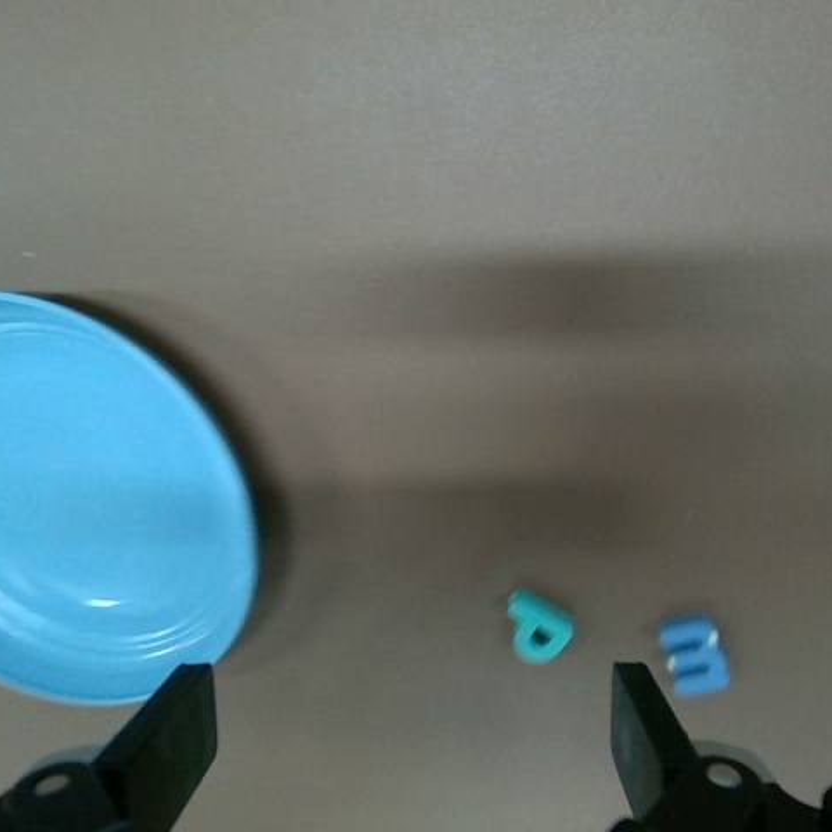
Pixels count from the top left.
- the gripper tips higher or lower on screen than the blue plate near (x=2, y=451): lower
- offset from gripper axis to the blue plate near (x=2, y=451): 19.7 centimeters to the left, 3.7 centimeters up
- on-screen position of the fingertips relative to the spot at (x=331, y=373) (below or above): below
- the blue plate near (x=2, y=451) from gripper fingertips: 24.6 centimeters
